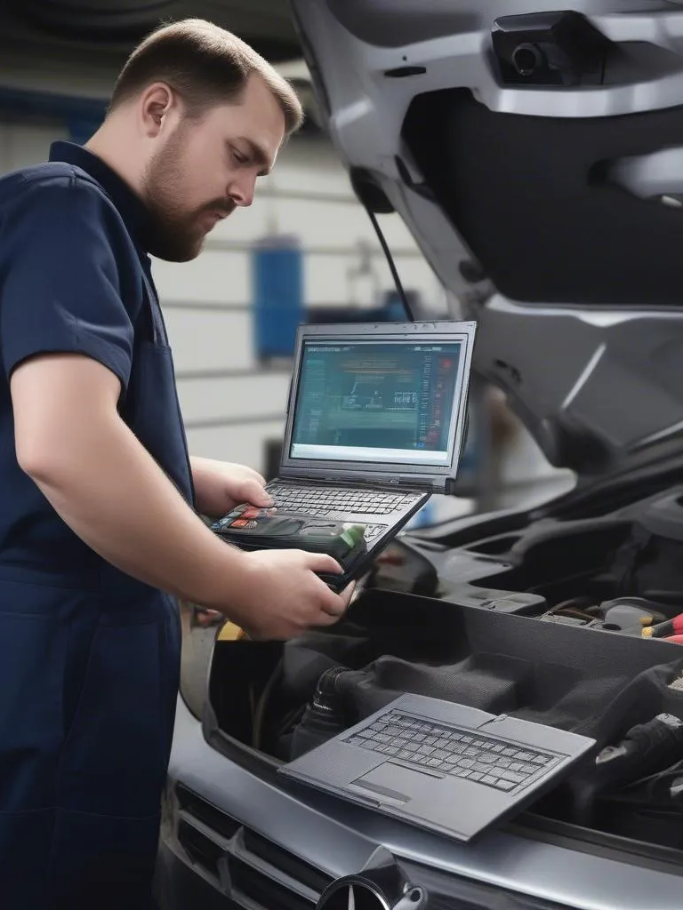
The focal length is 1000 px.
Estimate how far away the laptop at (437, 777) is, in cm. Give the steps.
Edges: (280, 769), (593, 740)
Physical size ≈ 30.4 cm
Size in the image = √((593 - 280)² + (769 - 740)²) = 314 px
Depth = focal length × physical size / size in the image = 1000 × 30.4 / 314 = 96.8 cm
